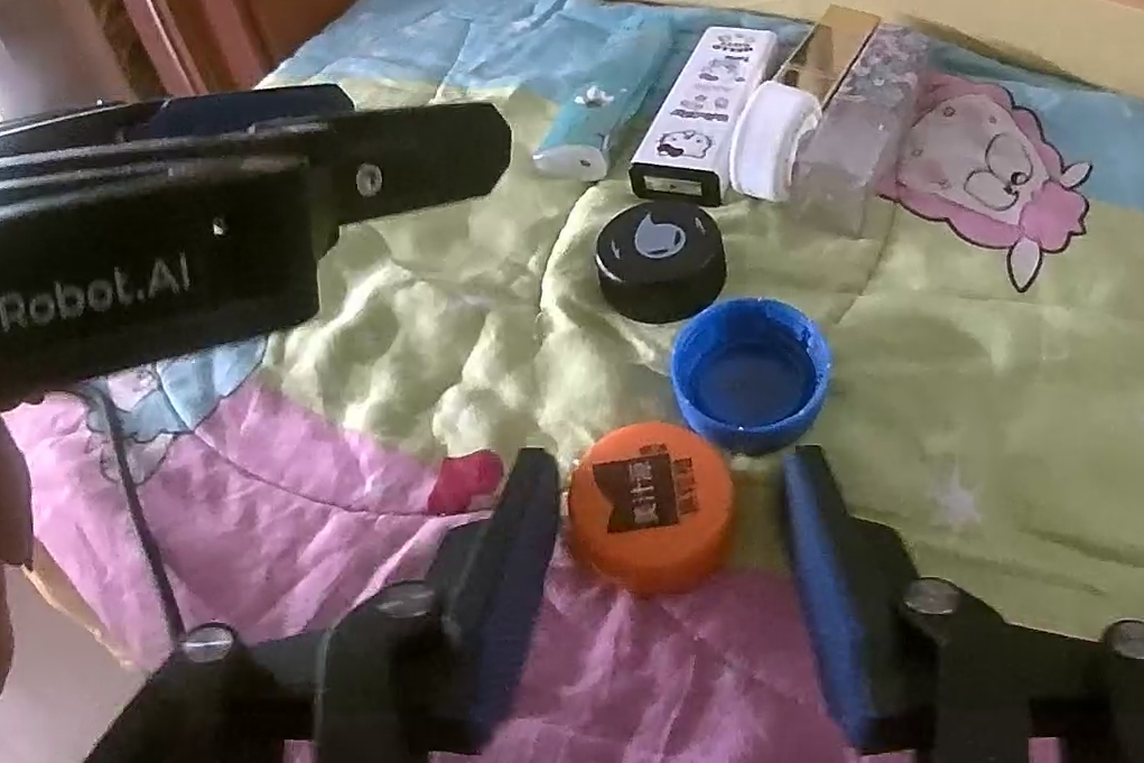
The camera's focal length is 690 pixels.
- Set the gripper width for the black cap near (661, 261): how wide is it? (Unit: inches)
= 1.1
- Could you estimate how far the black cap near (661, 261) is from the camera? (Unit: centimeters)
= 15.1
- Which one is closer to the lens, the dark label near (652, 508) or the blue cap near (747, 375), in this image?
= dark label
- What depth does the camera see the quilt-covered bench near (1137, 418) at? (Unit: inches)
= 4.9
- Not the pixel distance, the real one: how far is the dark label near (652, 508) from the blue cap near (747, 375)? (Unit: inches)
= 1.5
